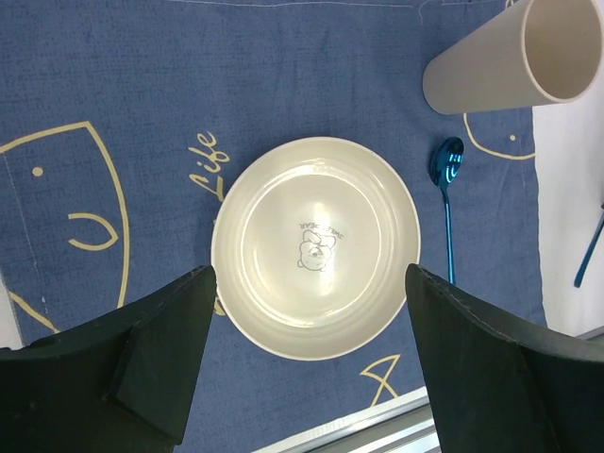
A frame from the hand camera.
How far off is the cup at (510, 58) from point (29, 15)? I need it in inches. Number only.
13.4
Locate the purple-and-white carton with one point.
Not in the image.
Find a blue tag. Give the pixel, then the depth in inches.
No blue tag visible.
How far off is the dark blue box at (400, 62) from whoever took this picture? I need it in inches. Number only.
Not in this picture.
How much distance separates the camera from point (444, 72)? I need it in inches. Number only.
13.5
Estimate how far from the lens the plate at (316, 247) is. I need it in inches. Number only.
13.6
